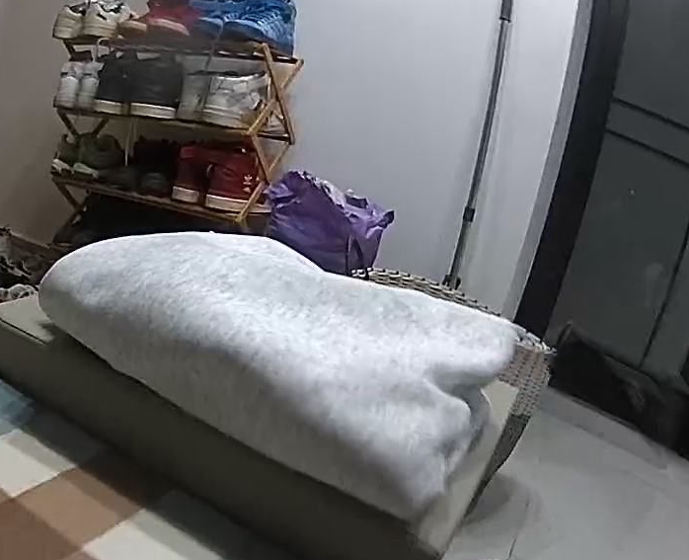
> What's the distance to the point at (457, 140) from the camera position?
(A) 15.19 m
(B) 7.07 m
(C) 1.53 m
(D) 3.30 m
C
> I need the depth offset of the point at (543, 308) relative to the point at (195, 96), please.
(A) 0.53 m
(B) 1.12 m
A
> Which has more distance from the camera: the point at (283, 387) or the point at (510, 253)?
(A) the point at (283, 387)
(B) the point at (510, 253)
B
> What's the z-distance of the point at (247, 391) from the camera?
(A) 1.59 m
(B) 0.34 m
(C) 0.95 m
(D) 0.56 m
B
